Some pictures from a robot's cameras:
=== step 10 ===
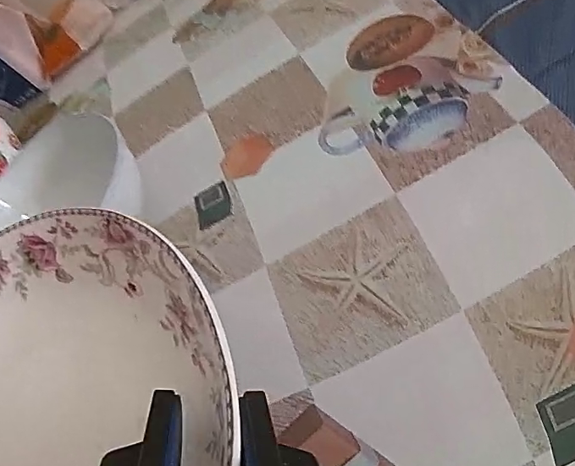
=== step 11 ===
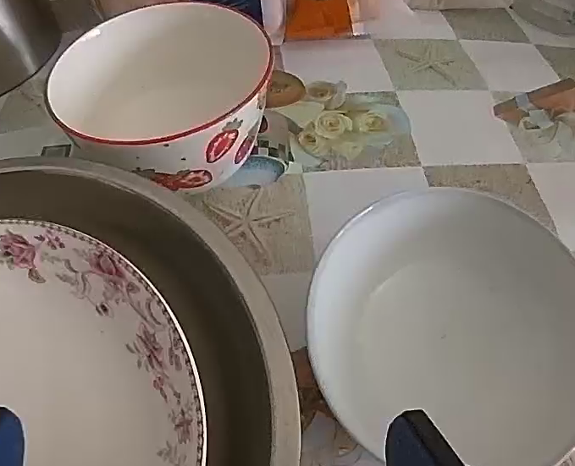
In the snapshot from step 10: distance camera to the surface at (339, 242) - 225 mm.
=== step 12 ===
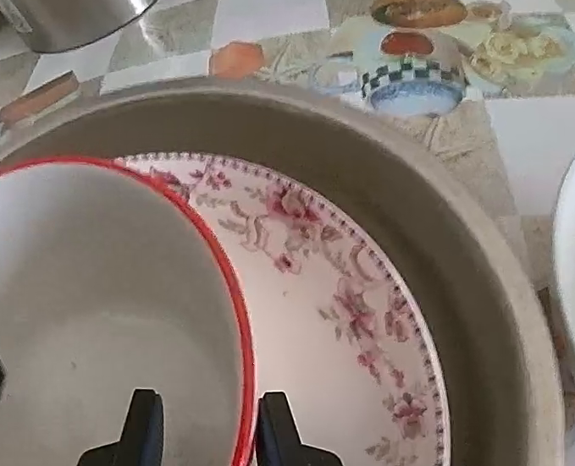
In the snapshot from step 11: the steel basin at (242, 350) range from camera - 165 mm.
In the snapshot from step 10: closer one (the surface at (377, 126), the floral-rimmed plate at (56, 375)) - The floral-rimmed plate at (56, 375).
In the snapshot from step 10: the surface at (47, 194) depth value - 289 mm.
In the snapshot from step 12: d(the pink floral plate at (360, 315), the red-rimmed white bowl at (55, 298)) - 89 mm.
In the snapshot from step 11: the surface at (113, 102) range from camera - 281 mm.
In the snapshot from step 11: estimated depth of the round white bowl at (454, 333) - 199 mm.
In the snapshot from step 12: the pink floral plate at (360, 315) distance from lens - 140 mm.
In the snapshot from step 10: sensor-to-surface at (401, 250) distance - 210 mm.
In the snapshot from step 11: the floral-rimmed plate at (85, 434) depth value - 172 mm.
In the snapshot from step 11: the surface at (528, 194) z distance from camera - 271 mm.
